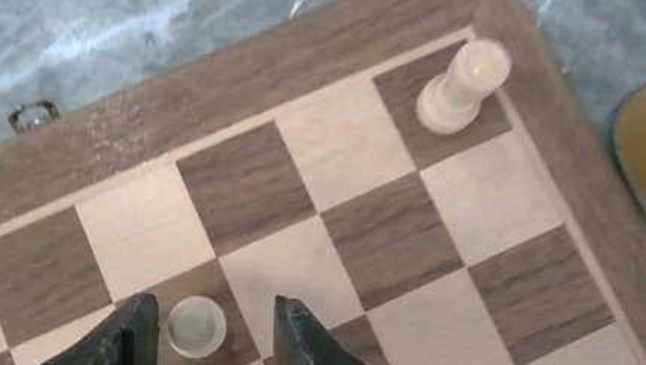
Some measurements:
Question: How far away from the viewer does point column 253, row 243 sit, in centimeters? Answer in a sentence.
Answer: I'd estimate 18 cm.

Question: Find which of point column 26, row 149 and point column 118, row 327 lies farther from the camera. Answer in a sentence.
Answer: Point column 26, row 149, it's more distant.

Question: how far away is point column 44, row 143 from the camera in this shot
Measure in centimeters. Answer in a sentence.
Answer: Point column 44, row 143 sits about 18 cm away.

